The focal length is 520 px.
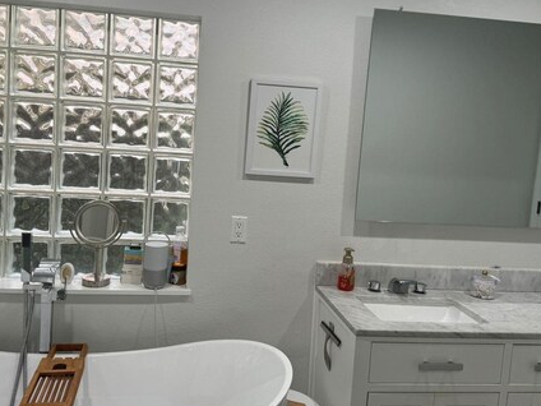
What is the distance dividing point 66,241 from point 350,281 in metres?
1.30

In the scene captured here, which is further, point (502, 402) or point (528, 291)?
point (528, 291)

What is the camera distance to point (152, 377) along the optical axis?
2.16 metres

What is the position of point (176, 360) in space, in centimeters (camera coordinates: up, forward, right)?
(-66, 219, -39)

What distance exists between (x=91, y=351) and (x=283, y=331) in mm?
873

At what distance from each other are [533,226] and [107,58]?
6.99 feet

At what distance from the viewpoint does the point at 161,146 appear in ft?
7.90

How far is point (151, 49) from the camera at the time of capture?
2332 millimetres

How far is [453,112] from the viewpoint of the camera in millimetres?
2408

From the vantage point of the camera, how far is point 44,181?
7.63 ft

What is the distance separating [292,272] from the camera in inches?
95.4

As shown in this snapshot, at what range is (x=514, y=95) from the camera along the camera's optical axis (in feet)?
7.99

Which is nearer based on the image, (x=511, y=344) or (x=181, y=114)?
(x=511, y=344)

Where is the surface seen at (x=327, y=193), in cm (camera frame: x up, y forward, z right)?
(5, 240, 26)

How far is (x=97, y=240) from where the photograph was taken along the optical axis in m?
2.25

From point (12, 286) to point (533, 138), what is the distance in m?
2.45

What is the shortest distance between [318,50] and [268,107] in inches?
13.3

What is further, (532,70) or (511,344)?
(532,70)

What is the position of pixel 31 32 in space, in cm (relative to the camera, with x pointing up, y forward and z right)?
(75, 222, -106)

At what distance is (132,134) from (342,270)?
114cm

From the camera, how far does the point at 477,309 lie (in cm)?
225
